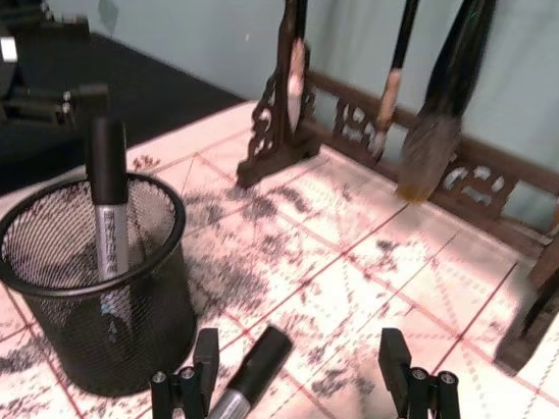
**Question:** Can you measure the pen holder near (88, 307) to the marker near (248, 376)?
**Answer:** It comes to 9.6 centimeters.

**Question:** Determine the distance from the spot at (310, 321) to the spot at (280, 257).
**Answer:** Roughly 6.2 centimeters.

**Question:** Please report the distance between the lens and the marker near (248, 376).
**Answer:** Maybe 22.3 centimeters.

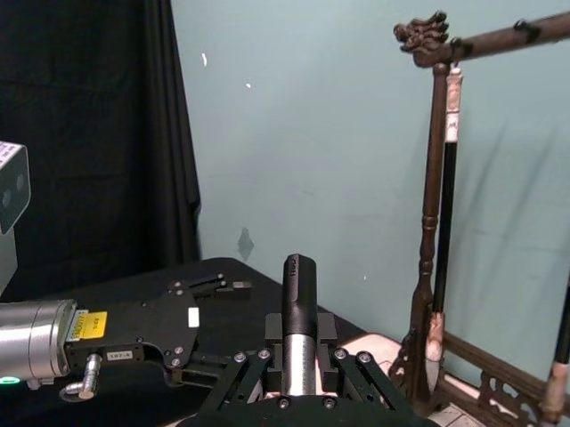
**Question:** Can you measure the spot at (108, 77) to the spot at (427, 299)?
**Answer:** It comes to 83.5 centimeters.

**Question:** Determine the distance from the spot at (187, 169) to the spot at (356, 15).
**Answer:** Roughly 59.0 centimeters.

**Question:** Please report the distance between the lens and the spot at (427, 299).
**Answer:** Maybe 30.3 centimeters.

